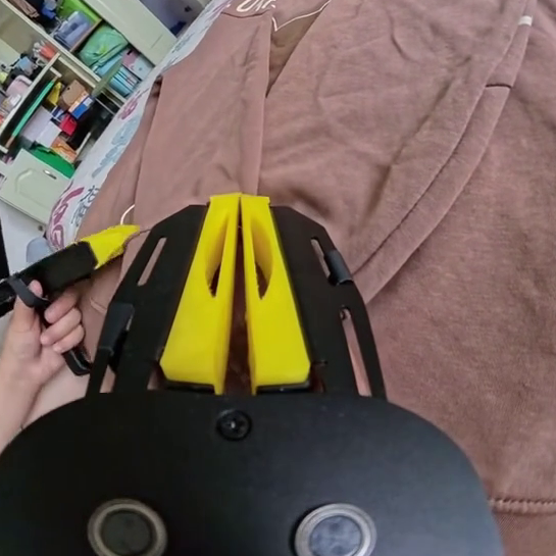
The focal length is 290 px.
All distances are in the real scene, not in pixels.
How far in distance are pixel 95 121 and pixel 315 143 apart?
102.89 inches

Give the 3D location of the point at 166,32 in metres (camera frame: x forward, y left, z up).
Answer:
(1.907, 1.025, 2.295)

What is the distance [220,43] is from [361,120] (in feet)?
1.185

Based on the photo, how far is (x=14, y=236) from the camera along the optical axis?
1968mm

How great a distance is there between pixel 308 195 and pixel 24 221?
3.027m

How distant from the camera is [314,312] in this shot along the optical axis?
7.9cm

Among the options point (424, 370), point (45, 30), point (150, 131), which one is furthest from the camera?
point (45, 30)

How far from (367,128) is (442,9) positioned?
0.436 ft

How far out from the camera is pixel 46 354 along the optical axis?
0.681 feet

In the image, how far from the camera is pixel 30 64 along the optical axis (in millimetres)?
1314

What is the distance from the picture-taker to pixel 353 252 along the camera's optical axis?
12.5 centimetres

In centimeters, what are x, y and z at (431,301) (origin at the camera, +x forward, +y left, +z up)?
(11.6, -6.5, -1.2)

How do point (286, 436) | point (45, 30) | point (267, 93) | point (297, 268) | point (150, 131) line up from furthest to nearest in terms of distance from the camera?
point (45, 30) → point (150, 131) → point (267, 93) → point (297, 268) → point (286, 436)

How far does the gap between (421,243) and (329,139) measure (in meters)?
0.096

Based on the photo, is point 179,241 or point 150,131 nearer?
point 179,241

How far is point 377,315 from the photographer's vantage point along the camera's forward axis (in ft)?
0.413

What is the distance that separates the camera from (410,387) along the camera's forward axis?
112mm

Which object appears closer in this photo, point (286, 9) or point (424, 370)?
point (424, 370)

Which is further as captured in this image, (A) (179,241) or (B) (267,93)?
(B) (267,93)

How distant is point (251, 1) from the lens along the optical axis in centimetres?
36.0

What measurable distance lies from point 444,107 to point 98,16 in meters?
2.871

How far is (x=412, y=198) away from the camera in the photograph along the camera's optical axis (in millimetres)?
118

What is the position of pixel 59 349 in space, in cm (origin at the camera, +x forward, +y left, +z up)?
(21.1, 18.9, -7.5)
